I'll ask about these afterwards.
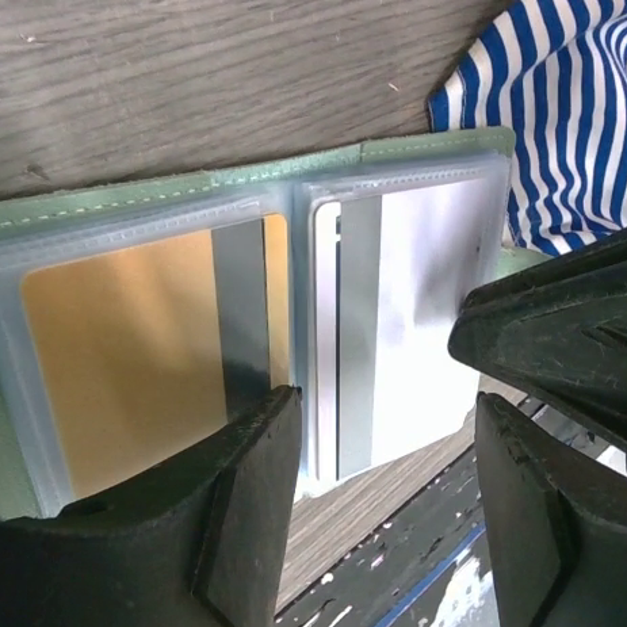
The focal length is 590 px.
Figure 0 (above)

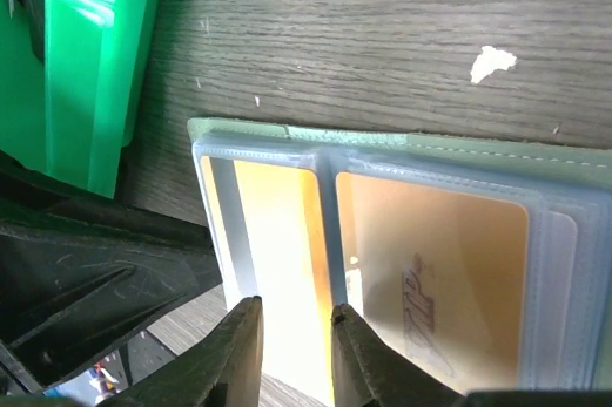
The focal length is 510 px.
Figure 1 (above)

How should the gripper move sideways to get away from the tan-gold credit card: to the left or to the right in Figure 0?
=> right
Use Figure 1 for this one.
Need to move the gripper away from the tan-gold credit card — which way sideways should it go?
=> left
